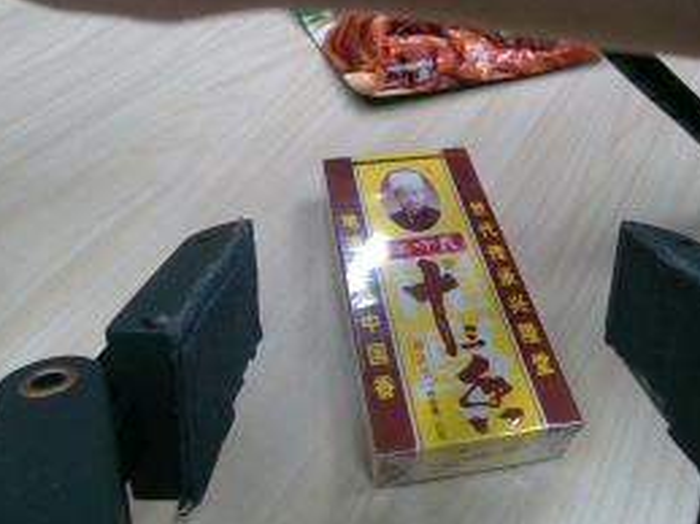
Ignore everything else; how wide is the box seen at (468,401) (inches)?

Roughly 2.3 in.

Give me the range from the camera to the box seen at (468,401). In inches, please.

Roughly 6.4 in.

